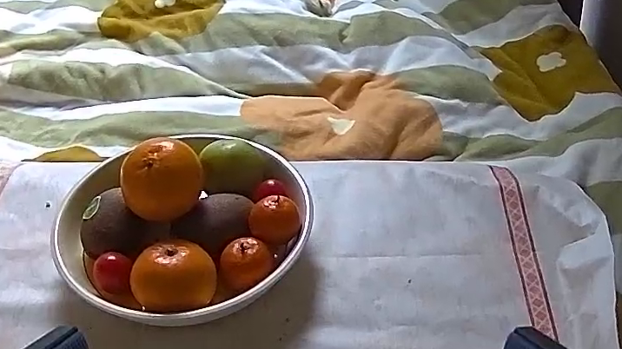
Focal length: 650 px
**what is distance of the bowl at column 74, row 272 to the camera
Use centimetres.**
45.5 cm.

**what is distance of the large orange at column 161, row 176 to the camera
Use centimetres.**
The camera is 44.9 cm from the large orange at column 161, row 176.

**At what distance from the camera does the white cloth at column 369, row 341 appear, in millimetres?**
Roughly 432 mm.

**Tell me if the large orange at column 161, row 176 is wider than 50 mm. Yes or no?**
Yes.

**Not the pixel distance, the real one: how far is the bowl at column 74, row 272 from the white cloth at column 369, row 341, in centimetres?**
They're about 21.8 cm apart.

